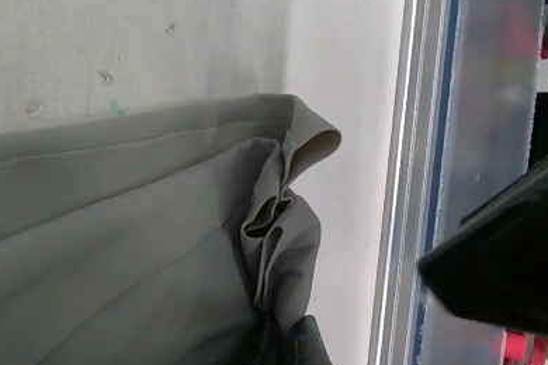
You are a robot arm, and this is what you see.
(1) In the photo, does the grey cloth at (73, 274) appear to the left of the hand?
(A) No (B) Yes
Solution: (B)
